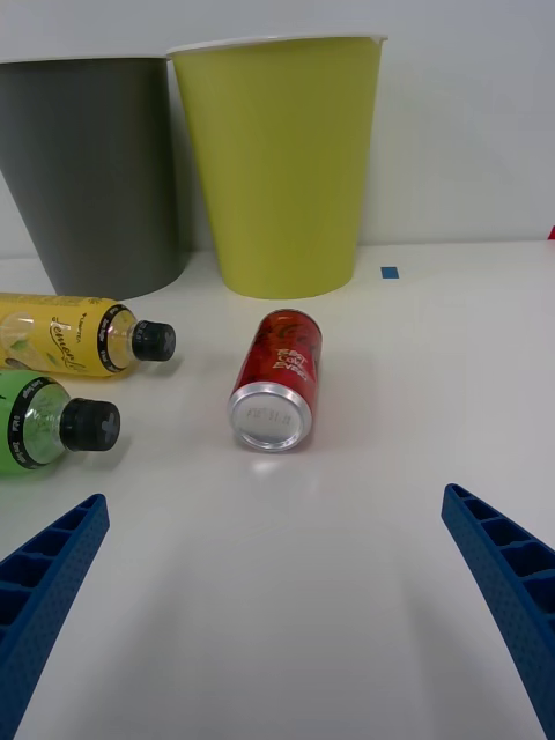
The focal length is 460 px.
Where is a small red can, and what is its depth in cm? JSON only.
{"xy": [275, 378], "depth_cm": 26.7}
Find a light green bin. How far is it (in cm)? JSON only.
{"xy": [281, 157], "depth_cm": 40.2}
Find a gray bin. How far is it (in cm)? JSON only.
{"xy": [94, 167], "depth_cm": 42.6}
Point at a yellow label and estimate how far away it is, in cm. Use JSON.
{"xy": [72, 337], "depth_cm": 34.0}
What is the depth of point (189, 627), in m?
0.200
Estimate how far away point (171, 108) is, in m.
0.513
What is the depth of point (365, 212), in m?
0.602
